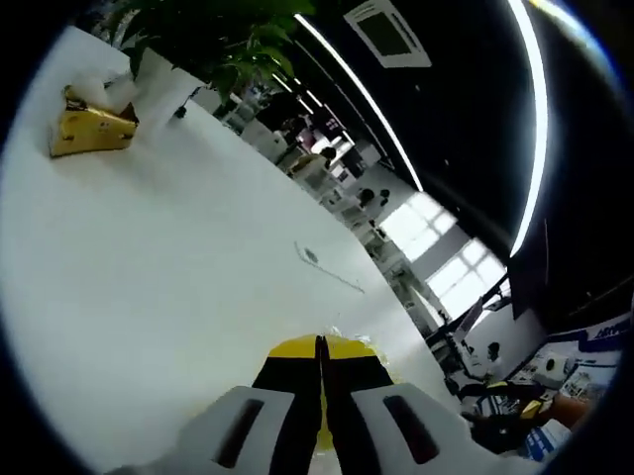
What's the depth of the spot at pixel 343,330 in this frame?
346 mm.
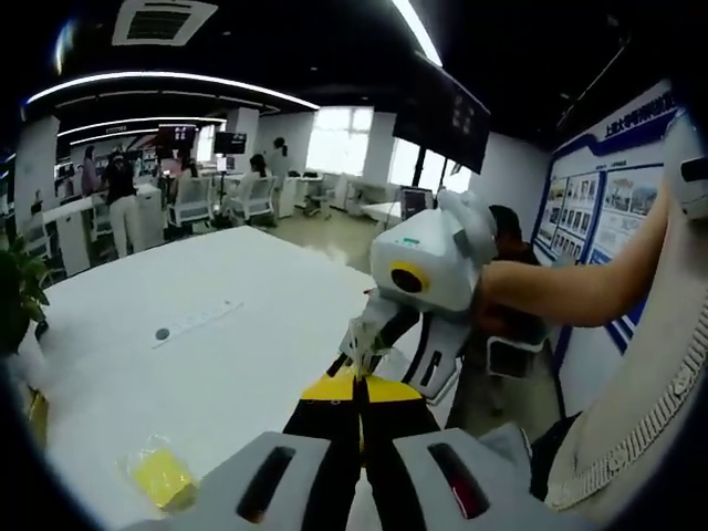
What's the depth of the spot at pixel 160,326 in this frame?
413 mm.
